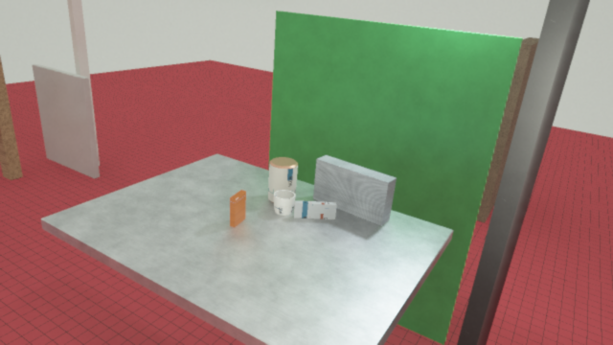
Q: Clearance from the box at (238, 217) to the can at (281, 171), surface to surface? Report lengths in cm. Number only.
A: 11.1
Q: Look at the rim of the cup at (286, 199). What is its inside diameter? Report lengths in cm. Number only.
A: 4.9
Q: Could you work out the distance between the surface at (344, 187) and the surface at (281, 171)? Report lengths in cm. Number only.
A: 16.8
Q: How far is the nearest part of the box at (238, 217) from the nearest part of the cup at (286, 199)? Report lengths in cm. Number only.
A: 7.9
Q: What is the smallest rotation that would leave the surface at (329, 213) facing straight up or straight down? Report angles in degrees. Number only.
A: 90
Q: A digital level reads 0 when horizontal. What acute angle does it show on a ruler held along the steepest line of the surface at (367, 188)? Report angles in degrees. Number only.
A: 90
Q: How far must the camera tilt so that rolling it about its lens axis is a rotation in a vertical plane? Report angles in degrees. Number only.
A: 22
